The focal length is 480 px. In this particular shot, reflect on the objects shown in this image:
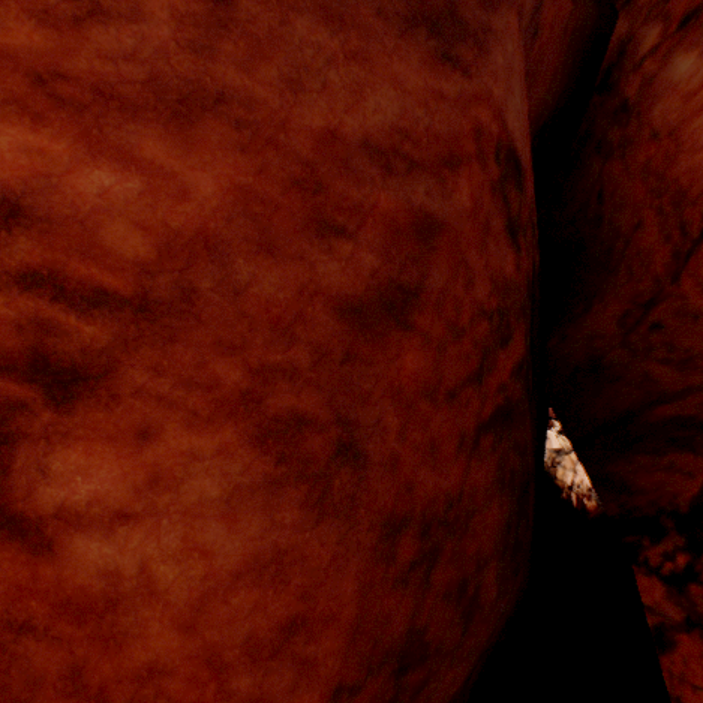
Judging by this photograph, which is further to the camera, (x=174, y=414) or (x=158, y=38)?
(x=158, y=38)

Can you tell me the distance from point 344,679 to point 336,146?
7.17 feet

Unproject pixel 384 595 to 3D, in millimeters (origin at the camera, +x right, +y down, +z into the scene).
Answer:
(147, 1080, 2030)

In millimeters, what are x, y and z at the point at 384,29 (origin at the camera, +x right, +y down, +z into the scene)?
(149, -1403, 2215)

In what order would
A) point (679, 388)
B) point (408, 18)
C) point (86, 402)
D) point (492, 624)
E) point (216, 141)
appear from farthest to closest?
point (679, 388) > point (492, 624) > point (408, 18) > point (216, 141) > point (86, 402)

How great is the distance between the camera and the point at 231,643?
66.0 inches

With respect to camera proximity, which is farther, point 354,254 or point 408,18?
point 408,18

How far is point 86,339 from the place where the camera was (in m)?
1.66

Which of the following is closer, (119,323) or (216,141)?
(119,323)

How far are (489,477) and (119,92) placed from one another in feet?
8.29

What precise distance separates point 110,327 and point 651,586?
4501 mm

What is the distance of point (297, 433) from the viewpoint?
1848 millimetres

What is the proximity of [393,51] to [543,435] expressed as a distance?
4074mm

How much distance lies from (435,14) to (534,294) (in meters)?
2.02

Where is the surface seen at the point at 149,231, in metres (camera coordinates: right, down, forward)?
(-0.72, -0.42, 1.77)

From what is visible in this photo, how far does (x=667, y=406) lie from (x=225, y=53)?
159 inches

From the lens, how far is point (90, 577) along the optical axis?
160 cm

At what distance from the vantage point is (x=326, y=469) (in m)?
1.87

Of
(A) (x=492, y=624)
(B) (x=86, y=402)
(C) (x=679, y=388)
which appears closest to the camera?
(B) (x=86, y=402)

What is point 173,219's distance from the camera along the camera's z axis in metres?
1.80

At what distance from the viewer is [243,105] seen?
1.97m

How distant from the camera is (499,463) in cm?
284

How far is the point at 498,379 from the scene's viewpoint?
2711 millimetres
